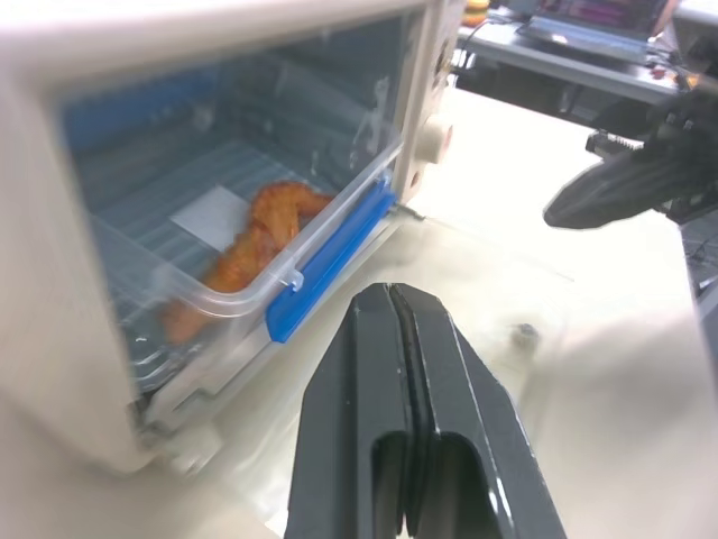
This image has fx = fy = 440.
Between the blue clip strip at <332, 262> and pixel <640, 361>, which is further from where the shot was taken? pixel <640, 361>
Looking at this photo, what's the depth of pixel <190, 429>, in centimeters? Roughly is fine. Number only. 20
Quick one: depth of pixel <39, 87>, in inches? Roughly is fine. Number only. 4
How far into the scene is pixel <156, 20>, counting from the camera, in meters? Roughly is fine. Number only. 0.11
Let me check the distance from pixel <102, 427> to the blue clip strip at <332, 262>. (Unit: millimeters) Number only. 128
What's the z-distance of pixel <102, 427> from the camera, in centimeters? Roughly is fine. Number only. 16
